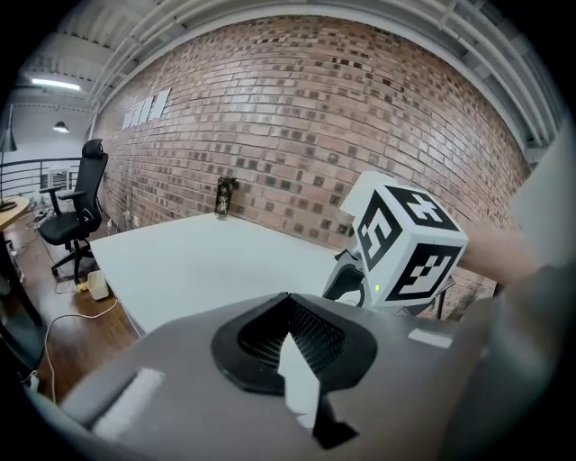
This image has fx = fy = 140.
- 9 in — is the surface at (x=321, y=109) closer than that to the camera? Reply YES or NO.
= NO
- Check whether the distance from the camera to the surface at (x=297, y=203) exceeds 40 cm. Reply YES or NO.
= YES
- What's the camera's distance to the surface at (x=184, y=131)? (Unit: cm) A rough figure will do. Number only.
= 67
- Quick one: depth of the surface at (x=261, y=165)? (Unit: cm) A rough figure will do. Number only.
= 63
